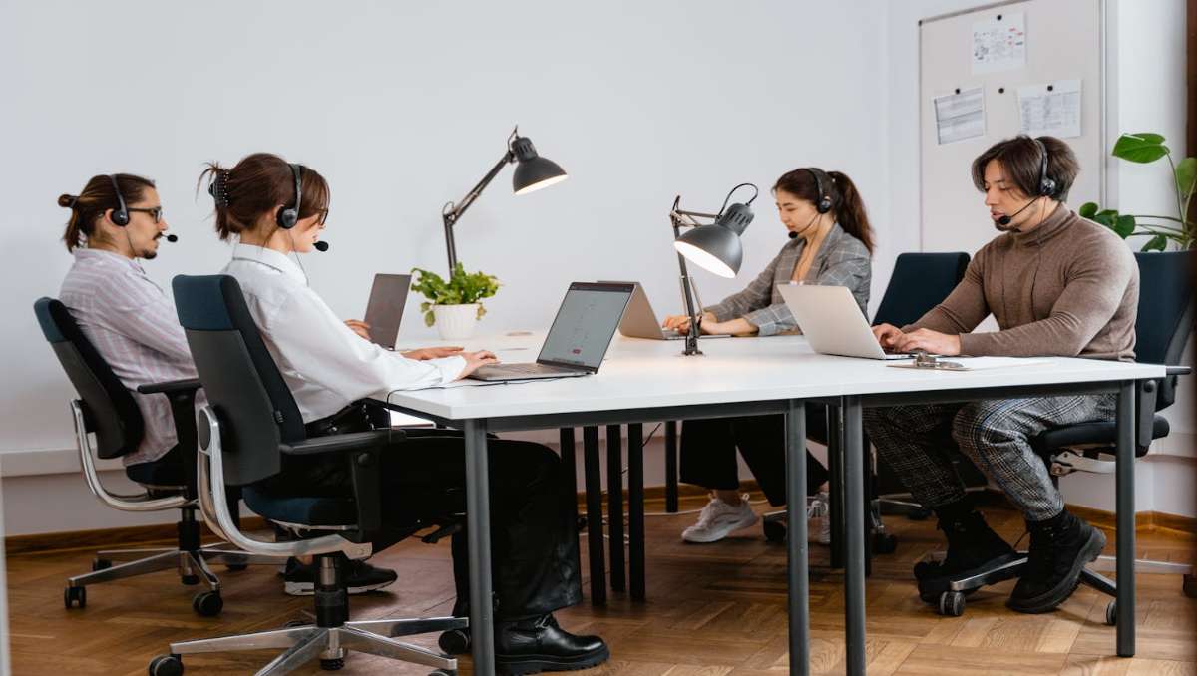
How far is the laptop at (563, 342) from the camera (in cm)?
272.7
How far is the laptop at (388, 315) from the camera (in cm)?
384.4
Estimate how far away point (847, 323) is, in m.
2.963
